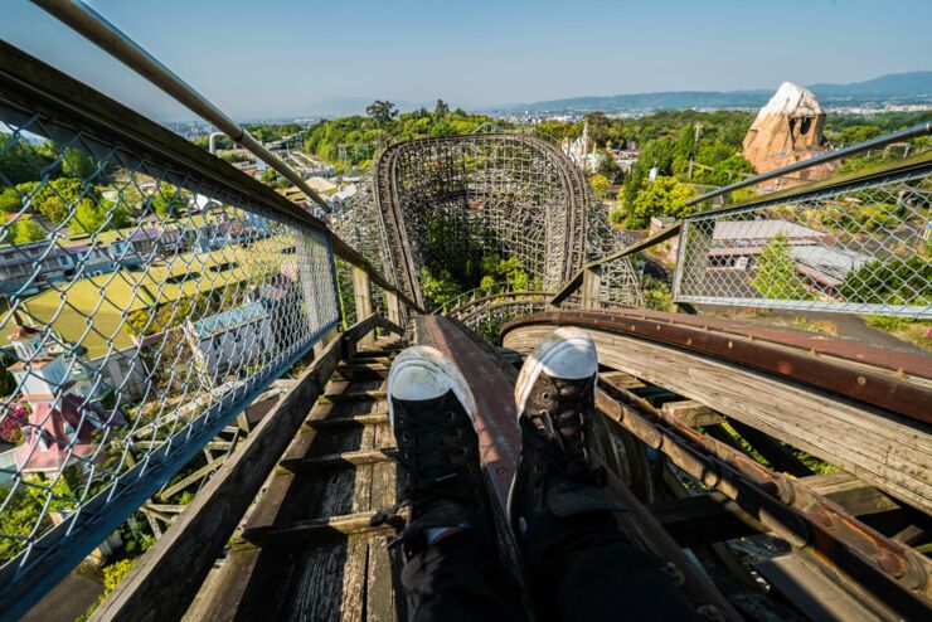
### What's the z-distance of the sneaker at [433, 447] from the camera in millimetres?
Around 641 mm.

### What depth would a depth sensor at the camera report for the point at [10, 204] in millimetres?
Around 400 mm.

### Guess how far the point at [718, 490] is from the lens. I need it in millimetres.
Around 593 mm.

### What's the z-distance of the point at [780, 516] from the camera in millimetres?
Around 531 mm.

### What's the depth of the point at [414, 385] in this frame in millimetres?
Around 683 mm.

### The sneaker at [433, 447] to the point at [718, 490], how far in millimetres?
Around 365 mm.

